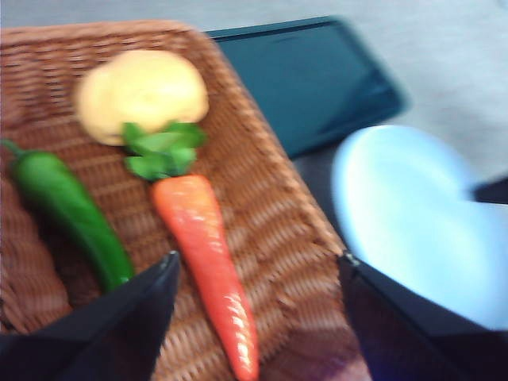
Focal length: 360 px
How should the TCP move, along its own three axes, to reach the potato?
[A] right: 77 millimeters, up: 50 millimeters, forward: 135 millimeters
[B] left: 77 millimeters, down: 50 millimeters, forward: 135 millimeters
[C] left: 77 millimeters, up: 50 millimeters, forward: 135 millimeters
[D] right: 77 millimeters, down: 50 millimeters, forward: 135 millimeters
C
sideways move needed to align with the carrot?
[A] left: 36 millimeters
[B] right: 36 millimeters
A
Which side of the fingers is the basket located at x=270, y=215 on, and how far over?
Right: 8 millimeters.
left or right to line up w/ the green pepper?
[A] left
[B] right
A
The green pepper is how far from the camera?
[A] 354 millimeters
[B] 220 millimeters
[C] 136 millimeters
B
Is the carrot still farther away than 170 millimeters along the line the tool tip is pointing?
[A] No
[B] Yes
A
